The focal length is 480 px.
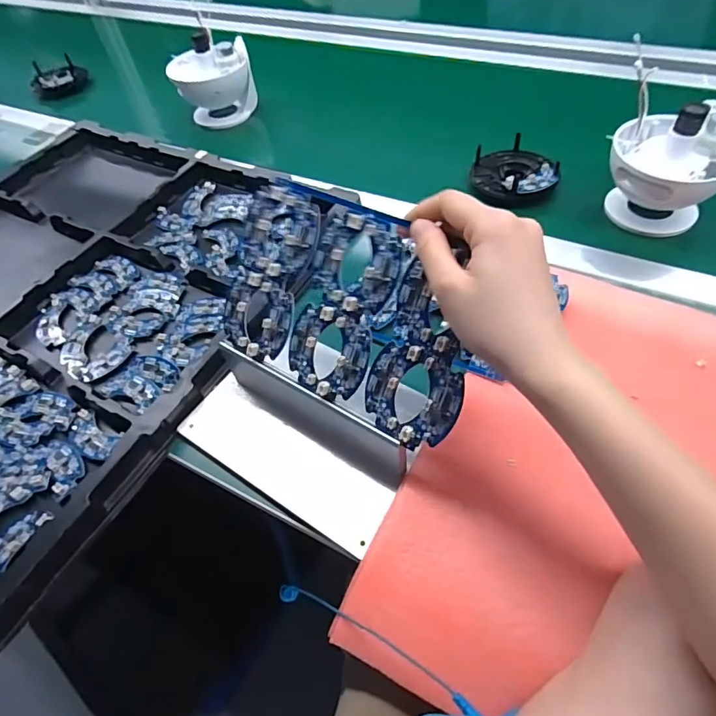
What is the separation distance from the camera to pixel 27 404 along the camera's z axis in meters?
0.45

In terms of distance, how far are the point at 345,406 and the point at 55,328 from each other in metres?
0.36

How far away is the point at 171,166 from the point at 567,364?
62.2 centimetres

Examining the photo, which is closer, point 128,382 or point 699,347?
point 699,347

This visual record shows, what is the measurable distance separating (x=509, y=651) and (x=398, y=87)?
0.76 meters

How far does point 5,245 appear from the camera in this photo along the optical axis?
62.5 cm

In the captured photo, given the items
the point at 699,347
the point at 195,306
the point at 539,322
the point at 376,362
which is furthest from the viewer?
the point at 195,306

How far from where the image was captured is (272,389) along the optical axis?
0.41 m

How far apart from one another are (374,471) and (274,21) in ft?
2.38

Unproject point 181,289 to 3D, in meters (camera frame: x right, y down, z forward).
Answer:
(-0.192, -0.075, 0.524)

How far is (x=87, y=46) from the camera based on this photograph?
1236 millimetres

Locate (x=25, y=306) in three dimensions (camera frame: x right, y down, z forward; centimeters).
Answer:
(-35.6, -5.5, 51.6)

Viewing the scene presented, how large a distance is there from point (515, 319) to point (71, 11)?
1474mm

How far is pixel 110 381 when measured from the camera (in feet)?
1.49

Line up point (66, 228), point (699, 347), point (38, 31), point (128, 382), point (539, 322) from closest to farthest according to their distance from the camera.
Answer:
1. point (539, 322)
2. point (699, 347)
3. point (128, 382)
4. point (66, 228)
5. point (38, 31)

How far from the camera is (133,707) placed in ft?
2.24

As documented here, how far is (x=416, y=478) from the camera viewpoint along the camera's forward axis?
1.153 ft

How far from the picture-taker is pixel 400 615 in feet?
1.02

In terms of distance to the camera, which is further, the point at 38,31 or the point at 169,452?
the point at 38,31

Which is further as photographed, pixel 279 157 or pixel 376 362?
pixel 279 157

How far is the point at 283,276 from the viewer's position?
357mm

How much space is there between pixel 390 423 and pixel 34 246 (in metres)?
0.56

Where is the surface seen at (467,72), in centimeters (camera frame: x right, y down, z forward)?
(16.0, -41.7, 70.0)
